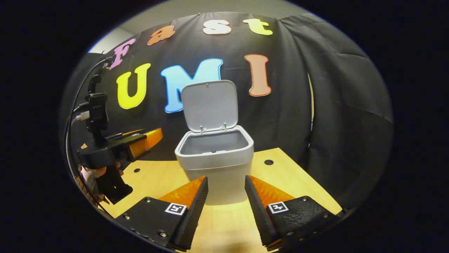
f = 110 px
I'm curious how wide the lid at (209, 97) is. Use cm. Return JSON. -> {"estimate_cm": 18.6}
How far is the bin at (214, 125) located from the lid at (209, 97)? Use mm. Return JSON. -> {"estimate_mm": 117}
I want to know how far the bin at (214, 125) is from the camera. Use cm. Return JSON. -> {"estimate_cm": 39.9}
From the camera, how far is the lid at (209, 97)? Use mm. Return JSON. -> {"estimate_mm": 355}
